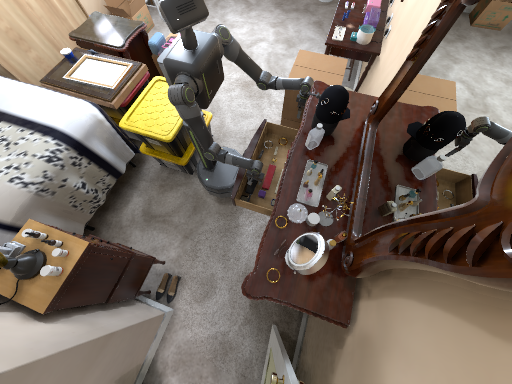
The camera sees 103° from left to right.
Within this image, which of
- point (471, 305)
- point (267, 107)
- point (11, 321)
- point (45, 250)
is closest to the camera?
point (471, 305)

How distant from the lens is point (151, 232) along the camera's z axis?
2.128 m

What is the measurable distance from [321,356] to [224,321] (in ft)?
2.999

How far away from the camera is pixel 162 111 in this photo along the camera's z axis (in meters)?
1.853

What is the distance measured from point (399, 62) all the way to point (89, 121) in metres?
2.374

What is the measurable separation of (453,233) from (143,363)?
2115 mm

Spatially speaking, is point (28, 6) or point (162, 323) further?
point (28, 6)

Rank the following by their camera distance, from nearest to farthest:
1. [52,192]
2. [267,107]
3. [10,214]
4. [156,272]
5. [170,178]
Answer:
[10,214] < [52,192] < [156,272] < [170,178] < [267,107]

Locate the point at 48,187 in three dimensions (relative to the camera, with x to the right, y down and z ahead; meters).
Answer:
(-1.500, -0.033, 1.482)

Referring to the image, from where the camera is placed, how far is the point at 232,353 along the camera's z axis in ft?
5.646

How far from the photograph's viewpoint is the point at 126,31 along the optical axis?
216.2cm

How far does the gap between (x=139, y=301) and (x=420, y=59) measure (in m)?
2.457

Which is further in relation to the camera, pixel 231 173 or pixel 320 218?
pixel 231 173

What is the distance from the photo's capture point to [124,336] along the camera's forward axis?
121.4cm

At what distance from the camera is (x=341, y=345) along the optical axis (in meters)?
1.017

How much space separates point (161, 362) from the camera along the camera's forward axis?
66.98 inches

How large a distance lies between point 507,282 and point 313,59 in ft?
6.792

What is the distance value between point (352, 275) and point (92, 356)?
130.9cm

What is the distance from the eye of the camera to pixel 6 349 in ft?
2.332

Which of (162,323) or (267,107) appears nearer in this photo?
(162,323)

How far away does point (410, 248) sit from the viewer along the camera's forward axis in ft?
1.845

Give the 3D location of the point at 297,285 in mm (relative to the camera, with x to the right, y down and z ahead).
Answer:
(210, 473, 1037)

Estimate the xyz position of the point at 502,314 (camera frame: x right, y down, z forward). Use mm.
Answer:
(499, 248, 415)
